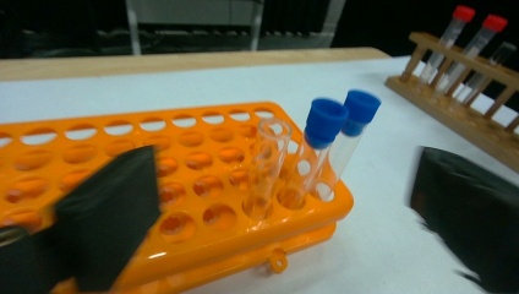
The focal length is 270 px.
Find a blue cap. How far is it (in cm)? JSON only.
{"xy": [327, 118], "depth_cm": 11.0}
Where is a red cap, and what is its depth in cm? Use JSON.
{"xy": [495, 22], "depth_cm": 31.4}
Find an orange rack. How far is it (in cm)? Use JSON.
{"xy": [206, 241], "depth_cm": 13.3}
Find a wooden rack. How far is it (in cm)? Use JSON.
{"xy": [495, 137], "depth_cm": 33.8}
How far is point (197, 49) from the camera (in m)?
1.886
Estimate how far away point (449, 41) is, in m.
0.352
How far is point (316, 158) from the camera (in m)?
0.129
